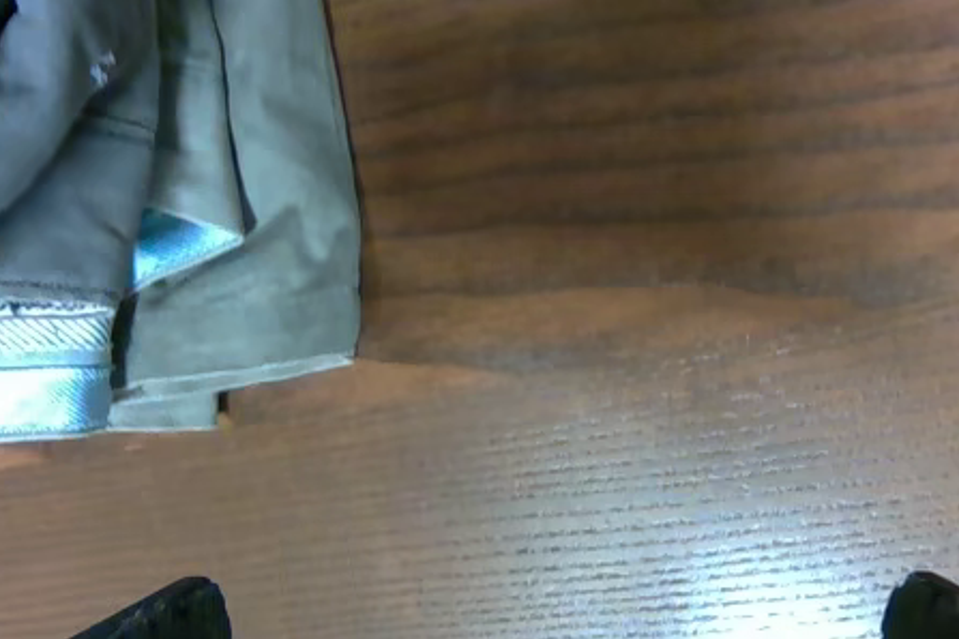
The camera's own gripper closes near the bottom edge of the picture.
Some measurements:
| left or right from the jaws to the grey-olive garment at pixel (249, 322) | left |
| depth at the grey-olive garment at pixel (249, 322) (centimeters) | 17 |
